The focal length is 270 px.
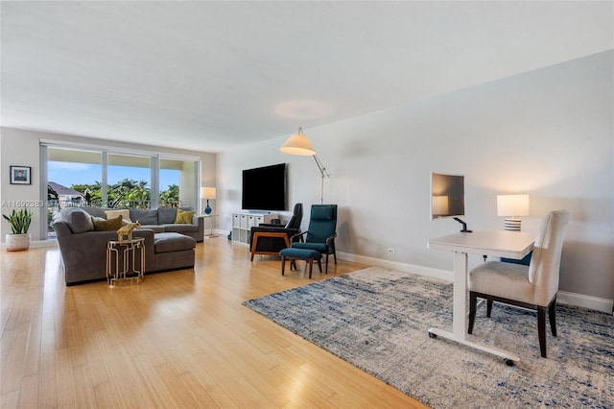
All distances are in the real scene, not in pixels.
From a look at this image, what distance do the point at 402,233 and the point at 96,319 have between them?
3.78 m

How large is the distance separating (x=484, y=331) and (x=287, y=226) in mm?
3386

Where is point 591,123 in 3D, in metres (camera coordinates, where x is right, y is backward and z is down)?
(2.85, -2.75, -0.81)

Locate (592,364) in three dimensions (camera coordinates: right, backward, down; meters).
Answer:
(1.89, -1.82, 1.06)

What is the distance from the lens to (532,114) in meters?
3.07

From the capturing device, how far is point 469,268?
349 centimetres

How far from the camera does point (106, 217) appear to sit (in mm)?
6008

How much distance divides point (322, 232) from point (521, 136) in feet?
9.63

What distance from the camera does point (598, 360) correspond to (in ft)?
6.11

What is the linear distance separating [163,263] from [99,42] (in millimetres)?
2825

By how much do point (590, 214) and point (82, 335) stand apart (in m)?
4.73

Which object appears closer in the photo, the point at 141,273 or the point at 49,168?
the point at 141,273

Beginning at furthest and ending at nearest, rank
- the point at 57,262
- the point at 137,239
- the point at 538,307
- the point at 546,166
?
the point at 57,262 > the point at 137,239 > the point at 546,166 > the point at 538,307

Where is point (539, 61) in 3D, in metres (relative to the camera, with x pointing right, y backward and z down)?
(2.42, -2.85, -1.48)

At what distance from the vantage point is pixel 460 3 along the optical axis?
6.50 feet

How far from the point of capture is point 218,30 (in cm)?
229

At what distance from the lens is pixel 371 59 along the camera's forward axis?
2756 millimetres

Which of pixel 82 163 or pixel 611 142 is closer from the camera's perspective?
pixel 611 142

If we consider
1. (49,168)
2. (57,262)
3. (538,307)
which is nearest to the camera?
(538,307)

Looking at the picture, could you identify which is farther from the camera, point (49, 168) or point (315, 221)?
point (49, 168)

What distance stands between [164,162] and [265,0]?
694cm

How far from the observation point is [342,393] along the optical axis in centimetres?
156

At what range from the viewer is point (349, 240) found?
4902 mm
